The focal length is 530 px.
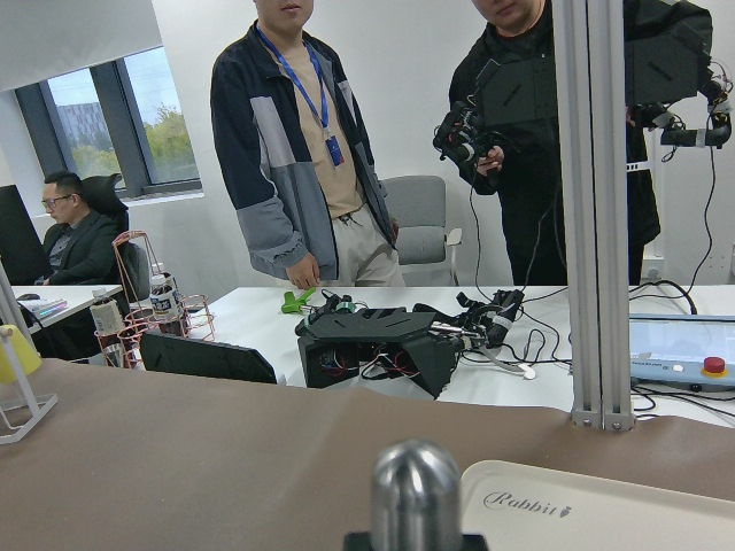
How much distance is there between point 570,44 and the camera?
0.51m

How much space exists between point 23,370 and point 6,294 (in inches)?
12.13

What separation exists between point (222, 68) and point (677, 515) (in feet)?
4.71

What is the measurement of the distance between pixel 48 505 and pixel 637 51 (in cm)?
123.6

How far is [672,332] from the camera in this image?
38.48 inches

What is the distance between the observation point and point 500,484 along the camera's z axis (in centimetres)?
58.7

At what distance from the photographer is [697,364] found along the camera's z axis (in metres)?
0.87

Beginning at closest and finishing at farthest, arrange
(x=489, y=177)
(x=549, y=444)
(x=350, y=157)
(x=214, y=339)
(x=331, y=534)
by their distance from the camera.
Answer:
1. (x=331, y=534)
2. (x=549, y=444)
3. (x=214, y=339)
4. (x=489, y=177)
5. (x=350, y=157)

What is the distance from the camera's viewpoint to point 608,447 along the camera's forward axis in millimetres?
614

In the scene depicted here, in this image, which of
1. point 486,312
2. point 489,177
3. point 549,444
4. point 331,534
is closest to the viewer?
point 331,534

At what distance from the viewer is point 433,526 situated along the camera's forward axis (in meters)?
0.13

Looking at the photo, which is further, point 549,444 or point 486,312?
point 486,312

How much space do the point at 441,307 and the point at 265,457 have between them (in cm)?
71.4

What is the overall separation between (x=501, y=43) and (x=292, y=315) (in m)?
0.91

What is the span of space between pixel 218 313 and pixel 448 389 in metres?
0.85

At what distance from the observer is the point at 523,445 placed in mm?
645

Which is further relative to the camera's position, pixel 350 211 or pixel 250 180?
pixel 350 211

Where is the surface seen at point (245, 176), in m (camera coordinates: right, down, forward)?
(-0.361, -0.285, 1.549)

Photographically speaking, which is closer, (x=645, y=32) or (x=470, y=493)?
(x=470, y=493)

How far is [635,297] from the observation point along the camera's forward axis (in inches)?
47.19

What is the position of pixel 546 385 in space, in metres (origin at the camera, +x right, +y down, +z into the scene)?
(0.315, 0.198, 0.944)

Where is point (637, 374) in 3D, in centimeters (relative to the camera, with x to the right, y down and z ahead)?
(44.6, 16.7, 88.0)

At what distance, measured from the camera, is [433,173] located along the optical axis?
2.67 meters
